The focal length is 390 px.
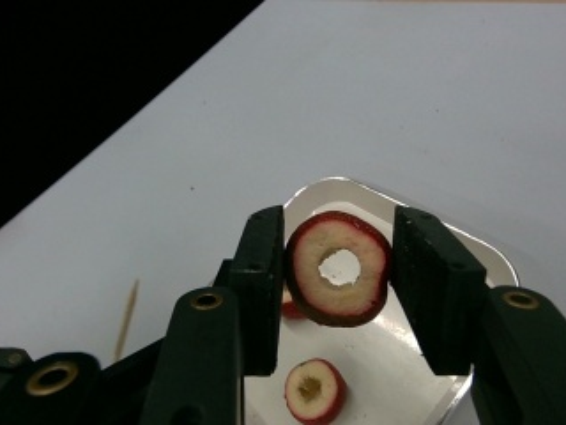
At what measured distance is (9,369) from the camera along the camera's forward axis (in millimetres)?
191

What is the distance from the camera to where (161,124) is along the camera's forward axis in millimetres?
461

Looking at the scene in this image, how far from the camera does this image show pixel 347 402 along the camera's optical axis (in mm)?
184

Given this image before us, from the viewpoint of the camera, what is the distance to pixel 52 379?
5.9 cm

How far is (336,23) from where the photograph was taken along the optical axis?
0.424 meters

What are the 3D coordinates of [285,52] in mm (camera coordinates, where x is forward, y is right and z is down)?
(435, 3, -181)

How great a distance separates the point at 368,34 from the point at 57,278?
1.241 ft

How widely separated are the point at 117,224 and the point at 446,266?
1.173ft

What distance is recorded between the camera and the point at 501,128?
0.242 m

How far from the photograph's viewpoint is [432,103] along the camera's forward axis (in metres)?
0.284

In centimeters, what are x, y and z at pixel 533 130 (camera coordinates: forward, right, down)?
(23.1, 15.7, -5.2)

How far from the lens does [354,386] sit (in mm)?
187

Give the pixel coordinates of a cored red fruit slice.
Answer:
[338,268]

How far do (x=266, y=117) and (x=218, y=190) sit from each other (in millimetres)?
90

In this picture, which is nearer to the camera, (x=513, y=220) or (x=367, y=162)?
(x=513, y=220)

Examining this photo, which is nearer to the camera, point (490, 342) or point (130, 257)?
point (490, 342)

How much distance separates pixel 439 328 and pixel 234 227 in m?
0.237

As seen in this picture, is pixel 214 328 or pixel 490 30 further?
pixel 490 30
